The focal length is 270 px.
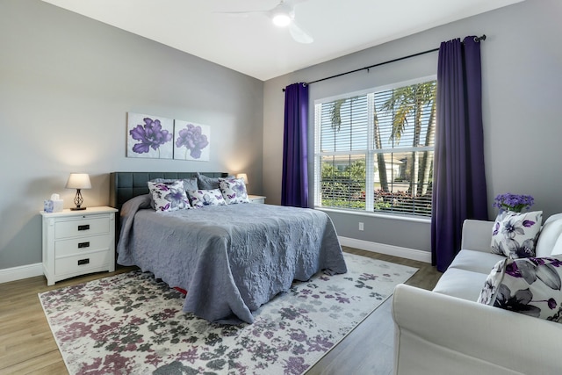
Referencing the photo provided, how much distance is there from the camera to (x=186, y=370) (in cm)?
150

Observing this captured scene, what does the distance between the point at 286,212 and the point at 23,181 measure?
2.73 metres

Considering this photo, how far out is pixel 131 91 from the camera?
11.4 ft

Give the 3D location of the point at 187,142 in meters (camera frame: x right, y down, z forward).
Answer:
(-1.41, -0.68, 4.05)

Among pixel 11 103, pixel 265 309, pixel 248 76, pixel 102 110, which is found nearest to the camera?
pixel 265 309

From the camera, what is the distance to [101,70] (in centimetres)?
323

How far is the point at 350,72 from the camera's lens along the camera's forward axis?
13.2 ft

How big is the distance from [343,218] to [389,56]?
2.37 metres

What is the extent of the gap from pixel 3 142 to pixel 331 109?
13.2 ft

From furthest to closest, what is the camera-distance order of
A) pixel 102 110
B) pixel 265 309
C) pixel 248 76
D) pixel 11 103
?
pixel 248 76 > pixel 102 110 > pixel 11 103 > pixel 265 309

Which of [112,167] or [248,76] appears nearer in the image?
[112,167]

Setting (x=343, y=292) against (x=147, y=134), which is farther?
(x=147, y=134)

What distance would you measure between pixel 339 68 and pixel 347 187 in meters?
1.86

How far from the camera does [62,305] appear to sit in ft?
7.35

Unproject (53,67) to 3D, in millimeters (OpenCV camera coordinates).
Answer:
(-2455, -1296, 2895)

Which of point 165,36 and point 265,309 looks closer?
point 265,309

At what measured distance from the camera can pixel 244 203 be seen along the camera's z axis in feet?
12.6

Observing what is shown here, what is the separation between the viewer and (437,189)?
3156 mm

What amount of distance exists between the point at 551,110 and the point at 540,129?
0.19 meters

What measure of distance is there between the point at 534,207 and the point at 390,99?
2031 millimetres

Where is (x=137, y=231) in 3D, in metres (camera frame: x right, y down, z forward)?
(-1.57, 0.48, 2.93)

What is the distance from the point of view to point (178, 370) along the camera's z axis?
4.93 ft

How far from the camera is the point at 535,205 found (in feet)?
8.79
